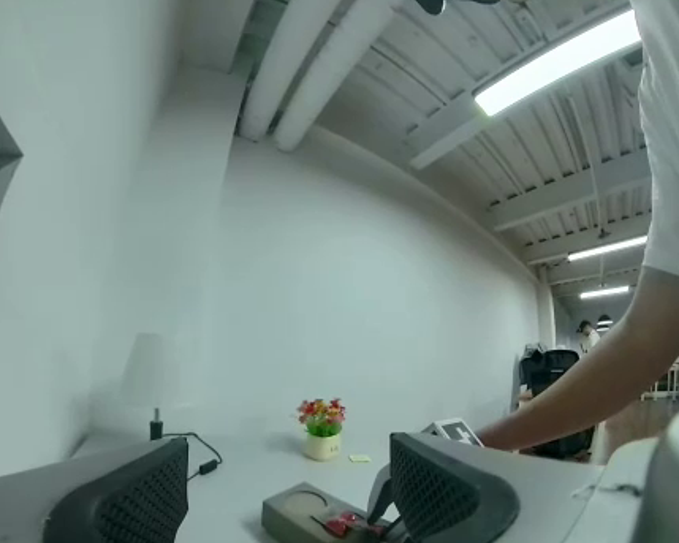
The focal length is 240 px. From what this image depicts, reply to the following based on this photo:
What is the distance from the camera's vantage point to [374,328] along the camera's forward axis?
1.546 metres

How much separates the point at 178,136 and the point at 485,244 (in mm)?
3267

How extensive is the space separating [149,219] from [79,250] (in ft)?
1.213

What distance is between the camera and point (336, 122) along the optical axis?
1733mm

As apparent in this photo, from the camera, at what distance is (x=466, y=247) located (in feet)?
8.454

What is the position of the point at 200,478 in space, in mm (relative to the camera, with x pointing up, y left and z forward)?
(-504, 319, 380)

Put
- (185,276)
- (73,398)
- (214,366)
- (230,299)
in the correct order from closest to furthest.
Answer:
(73,398)
(185,276)
(214,366)
(230,299)

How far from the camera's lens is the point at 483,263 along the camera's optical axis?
277.3cm

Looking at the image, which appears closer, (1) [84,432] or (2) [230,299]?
(1) [84,432]

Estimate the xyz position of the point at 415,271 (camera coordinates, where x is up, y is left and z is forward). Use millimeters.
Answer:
(8, -604, 1937)

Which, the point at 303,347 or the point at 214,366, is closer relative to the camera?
the point at 214,366

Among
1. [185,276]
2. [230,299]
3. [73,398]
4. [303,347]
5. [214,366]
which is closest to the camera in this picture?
[73,398]

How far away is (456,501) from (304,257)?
1363mm

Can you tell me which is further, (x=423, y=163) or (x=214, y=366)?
(x=423, y=163)

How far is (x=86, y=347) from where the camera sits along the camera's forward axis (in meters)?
0.462

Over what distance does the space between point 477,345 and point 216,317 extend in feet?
8.079

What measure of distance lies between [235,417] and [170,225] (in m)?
0.921

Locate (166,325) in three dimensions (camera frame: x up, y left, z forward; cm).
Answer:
(-18.1, 61.8, 70.1)

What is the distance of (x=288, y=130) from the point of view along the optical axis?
137.9 centimetres

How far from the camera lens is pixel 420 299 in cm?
189.2

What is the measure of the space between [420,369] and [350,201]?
1331 mm

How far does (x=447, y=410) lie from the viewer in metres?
1.840

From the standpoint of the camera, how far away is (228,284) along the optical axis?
108.8 centimetres
